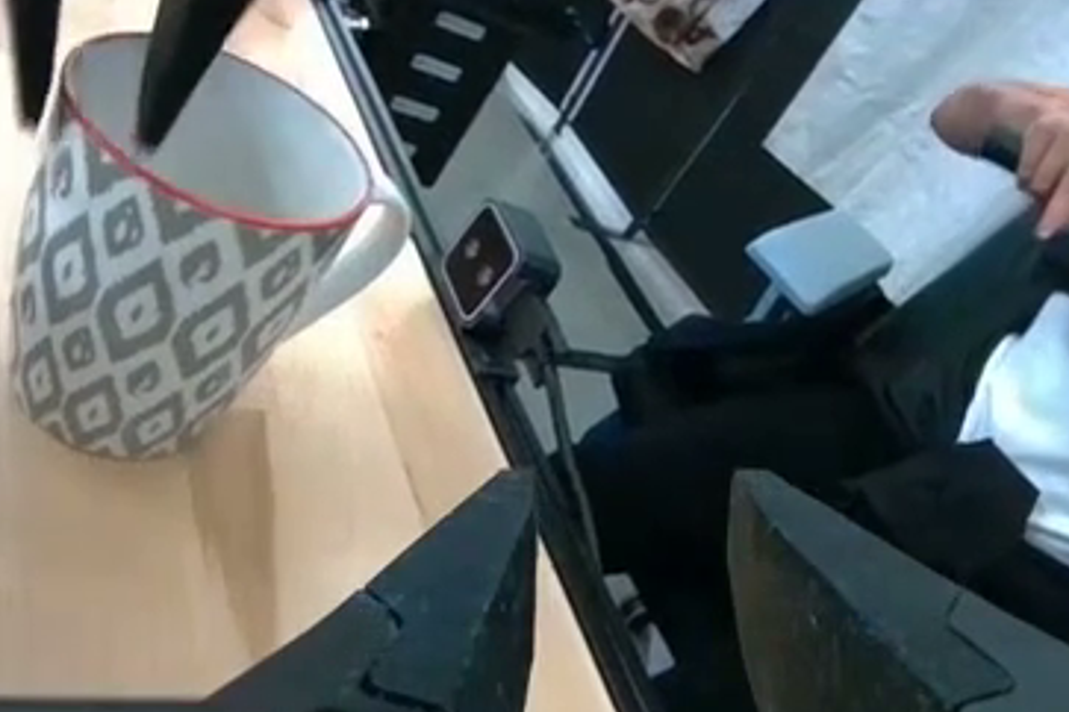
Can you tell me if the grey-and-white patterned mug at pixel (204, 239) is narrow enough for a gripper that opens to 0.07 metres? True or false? false
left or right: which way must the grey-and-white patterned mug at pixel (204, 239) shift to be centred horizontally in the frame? right
